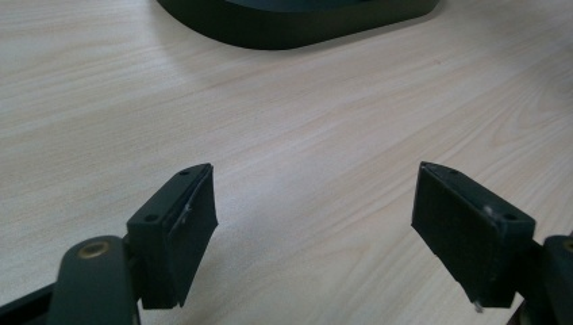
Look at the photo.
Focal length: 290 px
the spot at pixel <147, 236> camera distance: 6cm
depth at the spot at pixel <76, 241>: 12cm
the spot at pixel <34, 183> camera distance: 12cm
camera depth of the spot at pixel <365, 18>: 22cm
